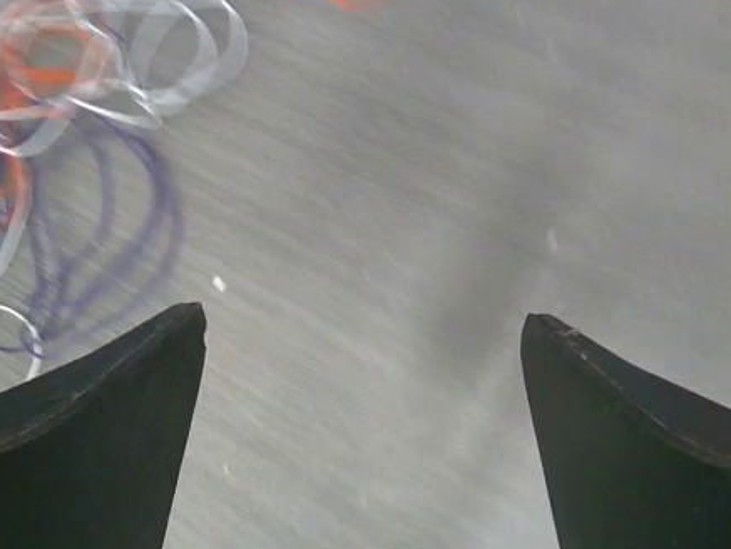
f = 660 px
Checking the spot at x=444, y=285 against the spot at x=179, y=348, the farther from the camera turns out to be the spot at x=444, y=285.
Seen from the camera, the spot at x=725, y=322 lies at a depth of 28.2 centimetres.
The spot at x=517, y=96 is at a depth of 30.9 centimetres.
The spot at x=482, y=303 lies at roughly 31.2 centimetres from the camera.
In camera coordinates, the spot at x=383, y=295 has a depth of 32.5 centimetres.
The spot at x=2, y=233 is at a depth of 39.0 centimetres.
